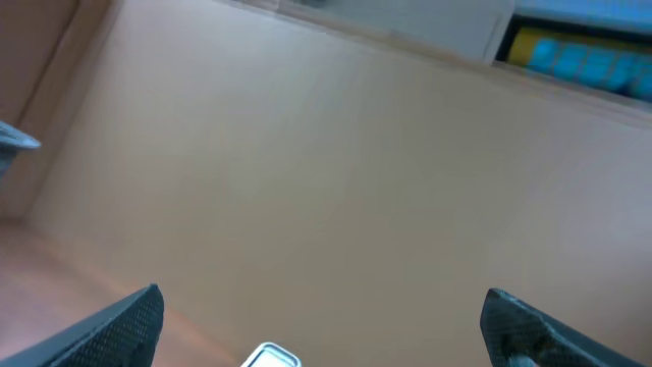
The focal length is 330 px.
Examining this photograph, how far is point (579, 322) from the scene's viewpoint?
55.3 centimetres

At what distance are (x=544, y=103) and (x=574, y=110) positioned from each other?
5.0 centimetres

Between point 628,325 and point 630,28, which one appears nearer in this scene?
point 628,325

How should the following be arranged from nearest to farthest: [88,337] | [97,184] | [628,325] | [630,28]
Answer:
1. [88,337]
2. [628,325]
3. [97,184]
4. [630,28]

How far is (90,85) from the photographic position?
0.90m

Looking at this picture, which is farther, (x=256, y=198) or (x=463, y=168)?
(x=256, y=198)

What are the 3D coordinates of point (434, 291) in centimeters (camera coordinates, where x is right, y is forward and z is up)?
(20.9, 61.6, -20.3)

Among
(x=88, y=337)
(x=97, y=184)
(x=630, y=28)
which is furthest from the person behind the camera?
(x=630, y=28)

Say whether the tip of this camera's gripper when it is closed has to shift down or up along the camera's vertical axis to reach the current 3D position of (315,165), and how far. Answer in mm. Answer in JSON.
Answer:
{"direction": "up", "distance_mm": 71}

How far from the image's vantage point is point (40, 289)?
0.65 metres

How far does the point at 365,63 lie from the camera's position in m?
0.71

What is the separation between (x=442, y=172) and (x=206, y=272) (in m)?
0.55

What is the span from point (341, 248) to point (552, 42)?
1.49m

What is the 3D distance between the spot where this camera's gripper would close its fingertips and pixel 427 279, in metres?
0.58

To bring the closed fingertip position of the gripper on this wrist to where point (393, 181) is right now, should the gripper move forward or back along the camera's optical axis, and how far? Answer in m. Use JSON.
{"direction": "forward", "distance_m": 0.567}

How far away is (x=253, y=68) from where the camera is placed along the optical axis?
0.78 metres

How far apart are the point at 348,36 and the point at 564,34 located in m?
1.30

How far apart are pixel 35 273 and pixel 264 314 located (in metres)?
0.49

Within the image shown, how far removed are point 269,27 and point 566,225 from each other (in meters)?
0.74

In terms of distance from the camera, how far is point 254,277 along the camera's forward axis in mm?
707

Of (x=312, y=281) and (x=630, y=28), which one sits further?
(x=630, y=28)

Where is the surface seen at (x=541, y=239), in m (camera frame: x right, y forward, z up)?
(0.389, 0.583, -0.100)

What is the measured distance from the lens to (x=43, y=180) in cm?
89.2

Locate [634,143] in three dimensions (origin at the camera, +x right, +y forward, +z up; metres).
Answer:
(0.539, 0.567, 0.068)

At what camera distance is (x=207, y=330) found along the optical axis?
0.72m

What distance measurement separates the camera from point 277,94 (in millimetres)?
754

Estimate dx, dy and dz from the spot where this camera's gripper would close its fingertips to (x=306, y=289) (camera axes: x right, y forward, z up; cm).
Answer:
(-3.4, 58.2, -18.3)
